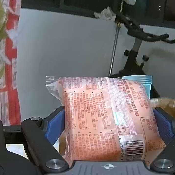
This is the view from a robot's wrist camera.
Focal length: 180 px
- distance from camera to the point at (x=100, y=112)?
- 0.13 m
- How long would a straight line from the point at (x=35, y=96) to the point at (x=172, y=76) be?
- 1.12 m
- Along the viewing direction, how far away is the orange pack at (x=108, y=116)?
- 0.13 m
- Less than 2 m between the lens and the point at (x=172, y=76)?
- yep
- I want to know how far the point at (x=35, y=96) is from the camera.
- 1.29 m
